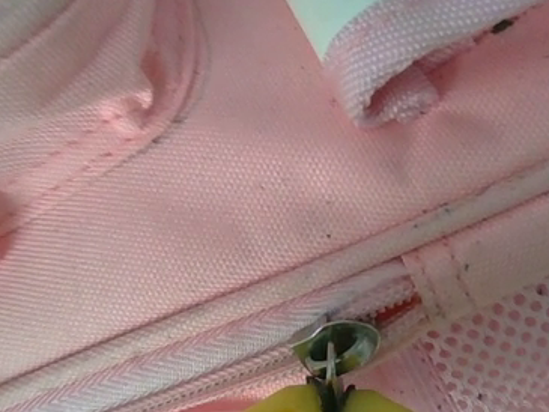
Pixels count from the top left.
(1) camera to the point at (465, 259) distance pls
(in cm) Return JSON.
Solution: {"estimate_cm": 9.6}
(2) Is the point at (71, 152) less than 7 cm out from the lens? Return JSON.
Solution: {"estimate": false}
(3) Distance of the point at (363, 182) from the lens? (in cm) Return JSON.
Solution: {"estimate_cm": 9.8}
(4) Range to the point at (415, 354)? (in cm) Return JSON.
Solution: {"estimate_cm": 10.5}
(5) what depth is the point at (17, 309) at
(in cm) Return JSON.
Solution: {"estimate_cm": 11.3}
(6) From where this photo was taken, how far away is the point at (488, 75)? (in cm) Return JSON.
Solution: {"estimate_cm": 9.7}
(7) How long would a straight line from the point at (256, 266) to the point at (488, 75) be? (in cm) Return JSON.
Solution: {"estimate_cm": 5.1}
